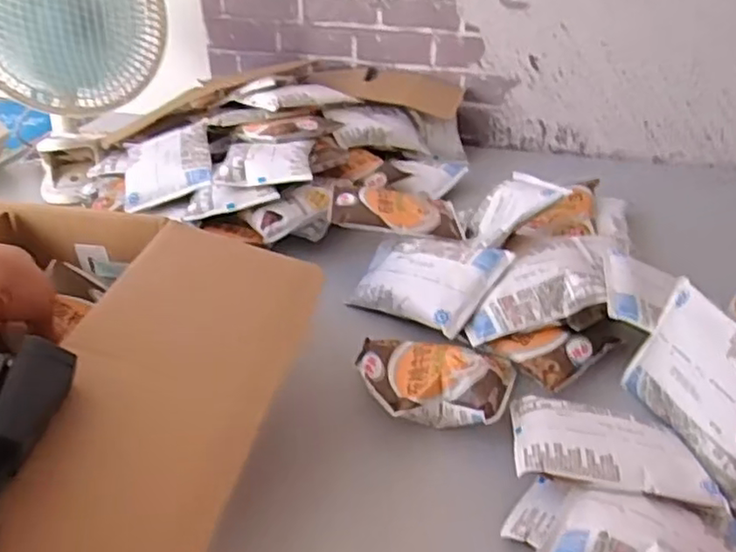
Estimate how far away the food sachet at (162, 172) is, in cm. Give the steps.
Edges: (124, 184), (210, 153)
True span ≈ 10.1 cm
Span in the image = sqrt((210 - 124)^2 + (184 - 153)^2) = 91 px
Focal length ≈ 650 px
Depth = focal length * true span / span in the image = 650 * 10.1 / 91 = 72.1 cm
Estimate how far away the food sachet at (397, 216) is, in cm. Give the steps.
Edges: (330, 207), (460, 223)
True span ≈ 13.3 cm
Span in the image = sqrt((460 - 330)^2 + (223 - 207)^2) = 131 px
Depth = focal length * true span / span in the image = 650 * 13.3 / 131 = 66.0 cm
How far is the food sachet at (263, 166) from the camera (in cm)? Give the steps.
Edges: (214, 171), (310, 168)
True span ≈ 10.0 cm
Span in the image = sqrt((310 - 214)^2 + (171 - 168)^2) = 96 px
Depth = focal length * true span / span in the image = 650 * 10.0 / 96 = 67.7 cm
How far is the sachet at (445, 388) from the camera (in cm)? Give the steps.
Edges: (355, 362), (508, 403)
True span ≈ 12.0 cm
Span in the image = sqrt((508 - 355)^2 + (403 - 362)^2) = 158 px
Depth = focal length * true span / span in the image = 650 * 12.0 / 158 = 49.4 cm
